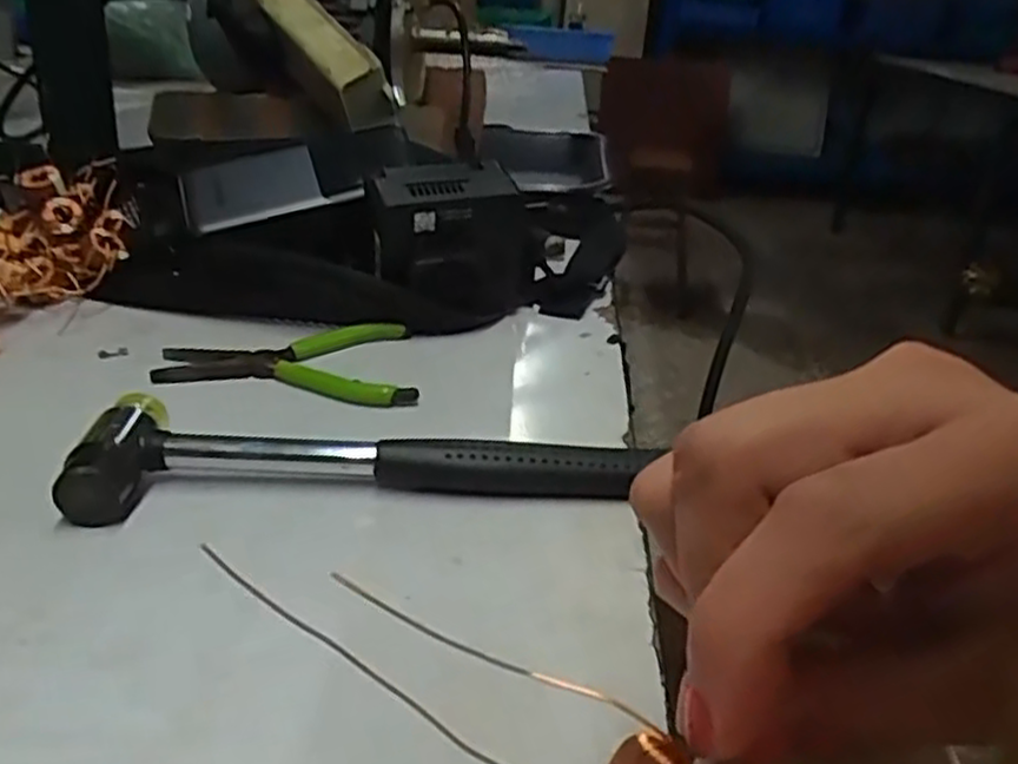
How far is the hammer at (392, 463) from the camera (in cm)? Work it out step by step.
Edges: (54, 482), (663, 451)
Actual size across the view ~ 22.9 cm
Apparent size = sqrt((663 - 54)**2 + (482 - 451)**2) = 610 px
Focal length ~ 860 px
Distance from the camera = focal length * actual size / apparent size = 860 * 22.9 / 610 = 32.3 cm
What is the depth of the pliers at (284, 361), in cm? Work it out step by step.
Edges: (152, 382), (383, 383)
Actual size across the view ~ 11.0 cm
Apparent size = sqrt((383 - 152)**2 + (383 - 382)**2) = 231 px
Distance from the camera = focal length * actual size / apparent size = 860 * 11.0 / 231 = 41.0 cm
